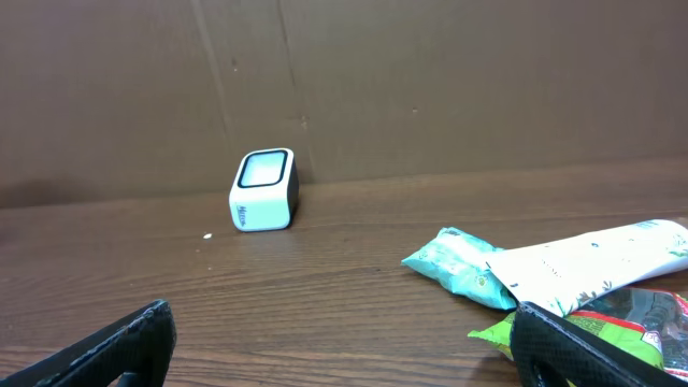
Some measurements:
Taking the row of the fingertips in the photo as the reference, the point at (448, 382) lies below it.
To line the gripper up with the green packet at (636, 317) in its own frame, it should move 22 cm right and 12 cm down.
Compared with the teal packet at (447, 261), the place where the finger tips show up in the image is lower.
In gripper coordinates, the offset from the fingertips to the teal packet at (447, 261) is 11 cm right, 14 cm down and 22 cm forward.
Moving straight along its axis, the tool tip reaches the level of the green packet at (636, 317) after 12 cm.
